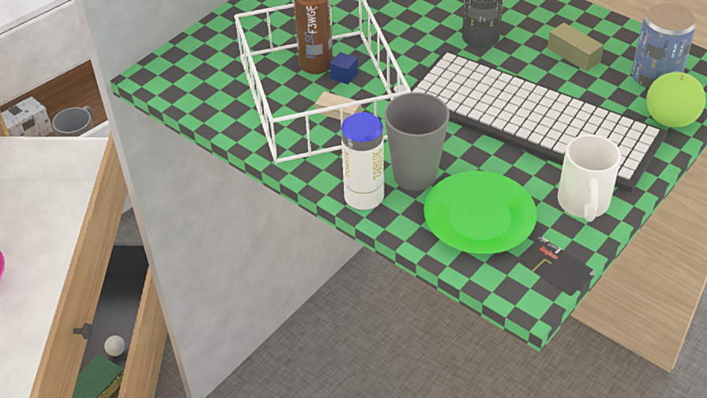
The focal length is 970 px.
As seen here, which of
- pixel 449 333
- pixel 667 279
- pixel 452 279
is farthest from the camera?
pixel 449 333

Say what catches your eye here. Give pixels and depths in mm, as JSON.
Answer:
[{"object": "card", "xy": [555, 266], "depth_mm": 1226}, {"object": "can", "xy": [363, 160], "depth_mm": 1229}, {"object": "block", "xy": [343, 68], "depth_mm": 1459}, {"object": "mug", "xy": [585, 184], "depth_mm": 1238}]

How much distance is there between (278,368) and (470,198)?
3.525 feet

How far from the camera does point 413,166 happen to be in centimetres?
128.2

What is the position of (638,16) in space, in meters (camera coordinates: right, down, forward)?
(0.496, -0.316, 1.692)

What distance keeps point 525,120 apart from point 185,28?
1.892 feet

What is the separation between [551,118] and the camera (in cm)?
139.2

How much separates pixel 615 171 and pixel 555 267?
0.145 m

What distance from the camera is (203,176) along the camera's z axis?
5.932ft

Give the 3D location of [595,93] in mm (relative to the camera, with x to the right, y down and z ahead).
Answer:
(360, -157, 1450)

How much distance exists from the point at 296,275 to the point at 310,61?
896 millimetres

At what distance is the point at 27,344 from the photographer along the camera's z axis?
5.619ft

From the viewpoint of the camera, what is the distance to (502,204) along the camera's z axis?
1.297m

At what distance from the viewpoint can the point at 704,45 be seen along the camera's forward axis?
164.0 cm

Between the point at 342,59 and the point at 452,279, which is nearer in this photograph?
the point at 452,279

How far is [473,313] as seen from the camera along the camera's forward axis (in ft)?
7.677

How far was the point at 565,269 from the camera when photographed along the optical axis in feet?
4.011

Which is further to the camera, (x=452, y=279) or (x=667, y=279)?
(x=667, y=279)
